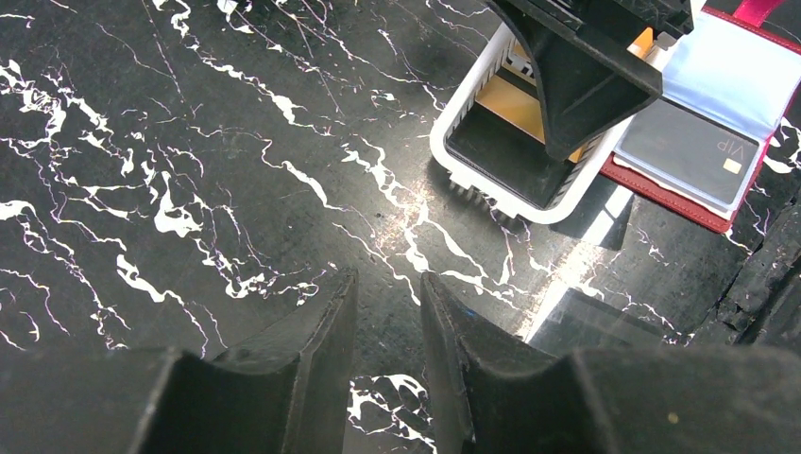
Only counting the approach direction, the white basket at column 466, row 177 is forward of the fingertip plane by 12 centimetres.
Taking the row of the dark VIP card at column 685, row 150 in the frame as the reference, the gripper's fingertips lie below it.
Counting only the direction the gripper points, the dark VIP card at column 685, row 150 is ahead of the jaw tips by 15 centimetres.
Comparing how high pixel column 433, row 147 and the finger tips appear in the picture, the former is higher.
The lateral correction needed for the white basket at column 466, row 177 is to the right.
